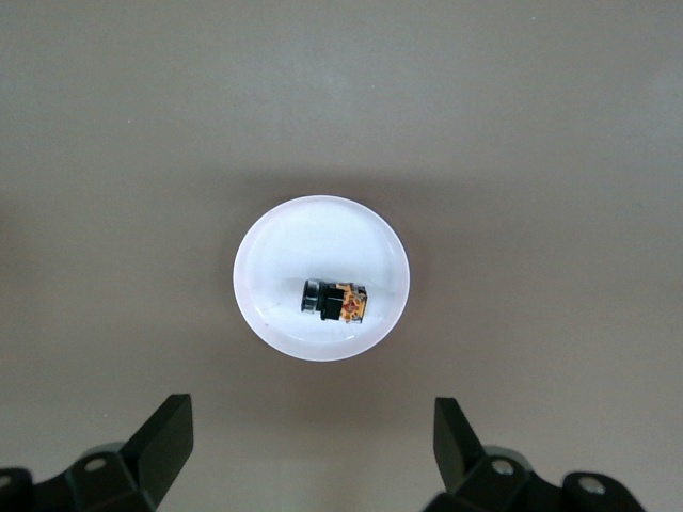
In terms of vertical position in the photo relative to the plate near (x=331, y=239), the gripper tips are further down.
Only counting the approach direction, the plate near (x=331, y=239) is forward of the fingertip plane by 284 millimeters.
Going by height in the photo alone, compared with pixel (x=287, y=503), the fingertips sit higher.
